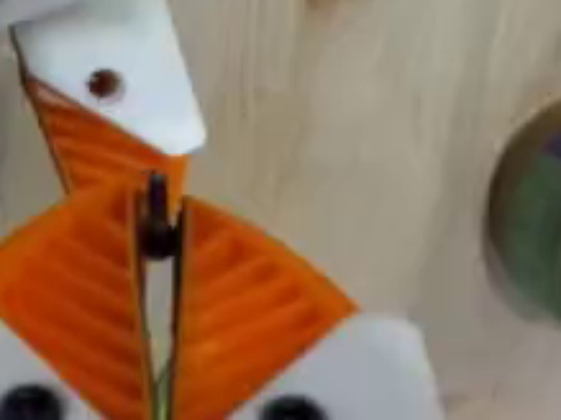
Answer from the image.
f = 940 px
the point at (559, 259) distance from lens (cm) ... 46.3
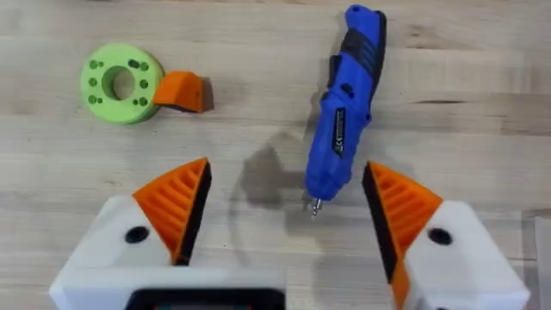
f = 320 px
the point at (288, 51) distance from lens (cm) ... 35.6
